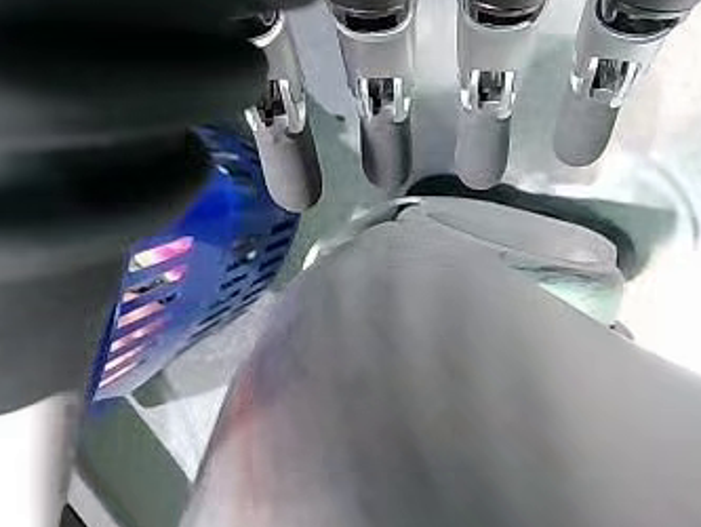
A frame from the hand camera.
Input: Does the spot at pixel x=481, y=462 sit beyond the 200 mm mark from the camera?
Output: no
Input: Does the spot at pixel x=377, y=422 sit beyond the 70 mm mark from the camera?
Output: yes
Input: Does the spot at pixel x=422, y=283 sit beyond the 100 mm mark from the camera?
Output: yes
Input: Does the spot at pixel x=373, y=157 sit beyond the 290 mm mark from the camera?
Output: no
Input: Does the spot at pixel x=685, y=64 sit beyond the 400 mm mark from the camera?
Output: yes
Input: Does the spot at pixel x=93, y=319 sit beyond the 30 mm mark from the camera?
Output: yes
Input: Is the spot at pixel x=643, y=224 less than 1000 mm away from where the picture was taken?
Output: yes
